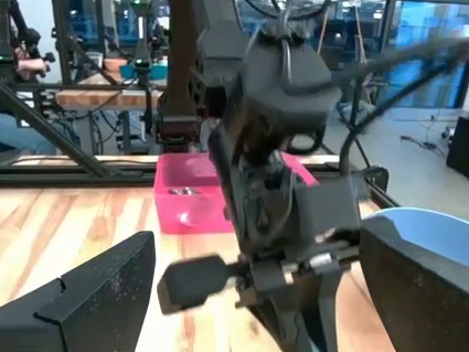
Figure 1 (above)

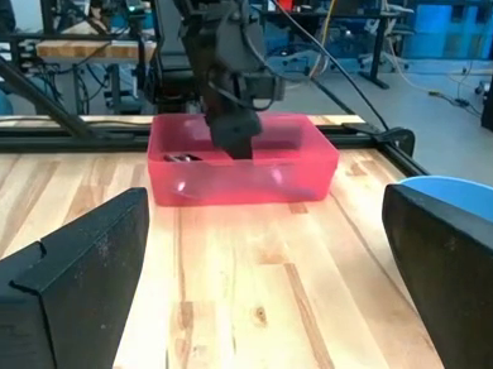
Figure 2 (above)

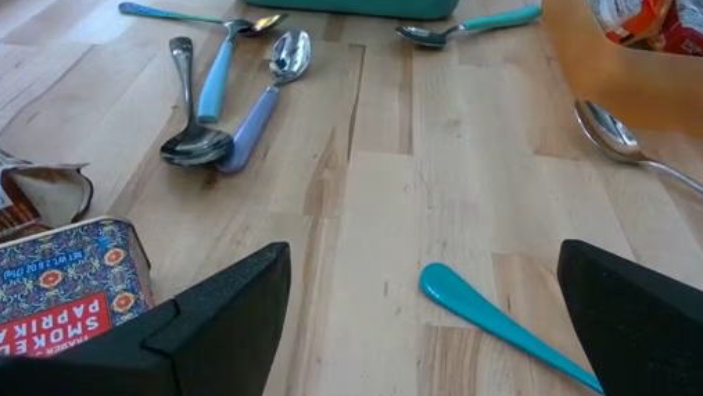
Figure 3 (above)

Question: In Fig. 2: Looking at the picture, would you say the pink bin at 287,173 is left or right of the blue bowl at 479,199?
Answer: left

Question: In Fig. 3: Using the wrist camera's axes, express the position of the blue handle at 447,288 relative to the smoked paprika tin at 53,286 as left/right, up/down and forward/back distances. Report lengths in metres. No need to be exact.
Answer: right: 0.16, down: 0.02 and forward: 0.06

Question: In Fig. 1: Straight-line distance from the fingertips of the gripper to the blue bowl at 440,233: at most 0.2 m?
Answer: No.

